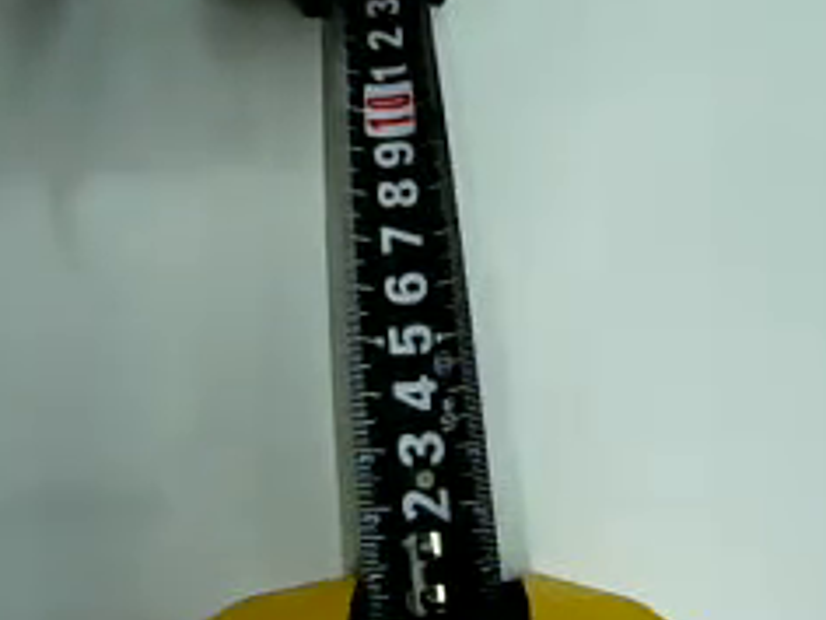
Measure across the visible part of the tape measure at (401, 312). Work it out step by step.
Real size ≈ 2.1 cm
Endpoints: (343, 319), (468, 306)
Size in pixels = √((468 - 343)² + (319 - 306)²) = 126 px
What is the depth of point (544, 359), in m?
0.148
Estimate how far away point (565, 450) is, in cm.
14.0
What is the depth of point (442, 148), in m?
0.144
